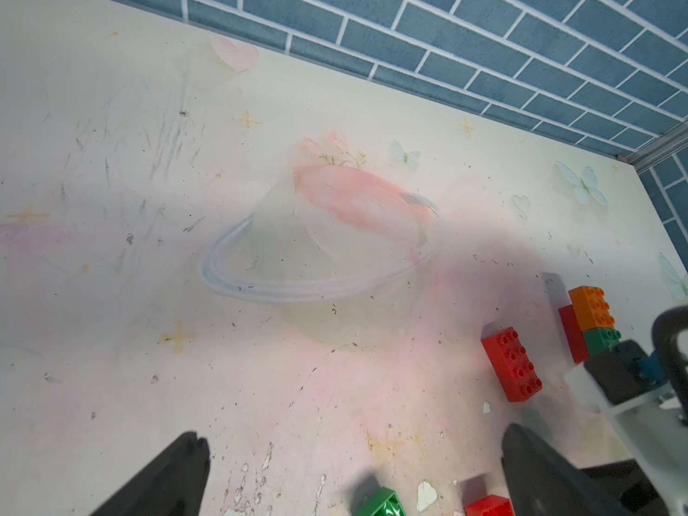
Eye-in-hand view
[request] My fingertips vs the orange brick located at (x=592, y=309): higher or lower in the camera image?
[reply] lower
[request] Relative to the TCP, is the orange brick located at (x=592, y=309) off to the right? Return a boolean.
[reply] true
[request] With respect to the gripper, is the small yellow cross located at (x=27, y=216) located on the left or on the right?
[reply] left
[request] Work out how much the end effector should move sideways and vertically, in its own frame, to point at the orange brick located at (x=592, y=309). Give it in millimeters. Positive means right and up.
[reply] (278, -128)
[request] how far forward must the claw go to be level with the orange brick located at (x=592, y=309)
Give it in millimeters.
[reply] 237
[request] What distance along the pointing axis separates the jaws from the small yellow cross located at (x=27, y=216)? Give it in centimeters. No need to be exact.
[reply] 15
